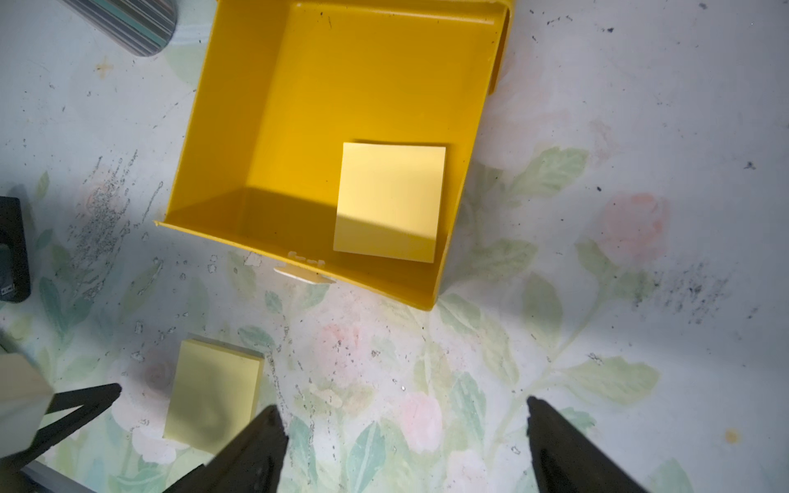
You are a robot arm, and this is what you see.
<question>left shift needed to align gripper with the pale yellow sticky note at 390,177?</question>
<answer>yes</answer>
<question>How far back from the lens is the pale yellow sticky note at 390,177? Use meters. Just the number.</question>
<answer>0.204</answer>
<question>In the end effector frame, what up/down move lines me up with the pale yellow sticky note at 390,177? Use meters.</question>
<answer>0.045 up</answer>
